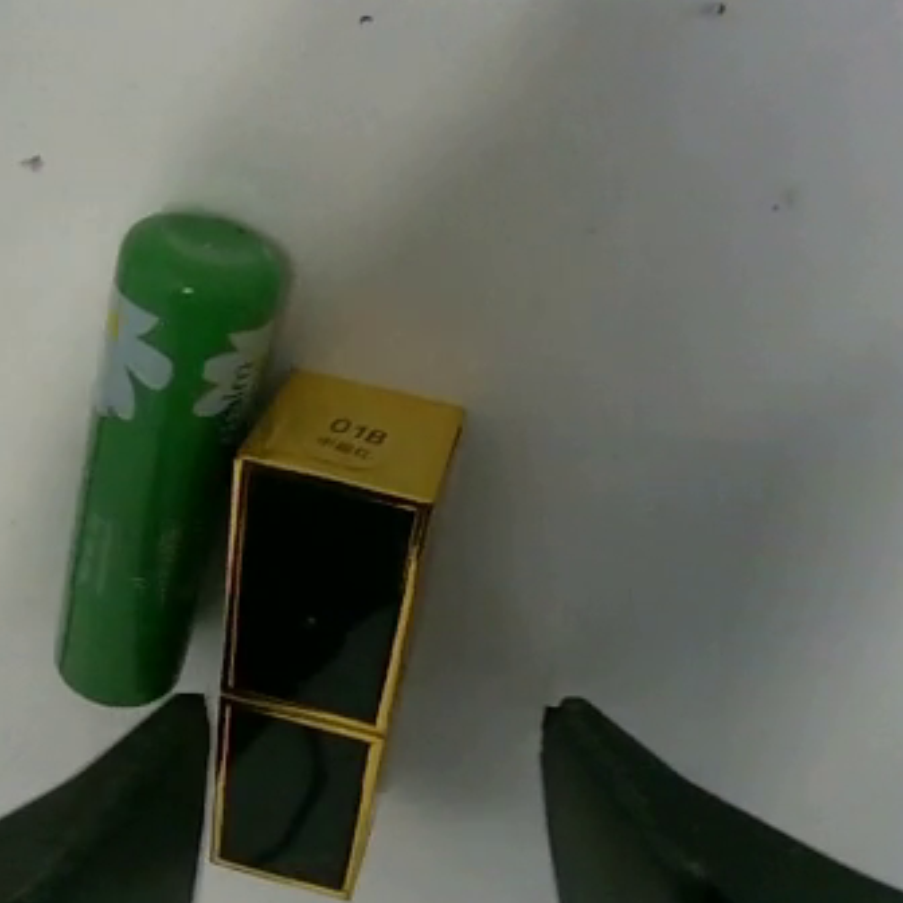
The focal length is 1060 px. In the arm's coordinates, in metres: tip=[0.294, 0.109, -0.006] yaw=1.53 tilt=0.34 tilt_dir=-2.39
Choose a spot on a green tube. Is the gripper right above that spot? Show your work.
Green tube: pixel (165, 452)
Where the gripper would land: (375, 711)
Error right in the image ≈ -0.023 m
Error up in the image ≈ 0.042 m
Image right, in the arm's axes = (cos(yaw), sin(yaw)) = (cos(1.53), sin(1.53)) = (0.041, 0.999)
Image up, in the arm's axes = (-sin(yaw), cos(yaw)) = (-0.999, 0.041)
Move = error right · image right + error up · image up = -0.023 · (0.041, 0.999) + 0.042 · (-0.999, 0.041) = (-0.043, -0.021) m
Goal = tip + move = (0.294, 0.109) + (-0.043, -0.021) = (0.251, 0.088) m
Distance to move = √((-0.043)² + (-0.021)²) = 0.048 m
Lined up (within 0.02 m)? 0.048 ≥ 0.02, so no
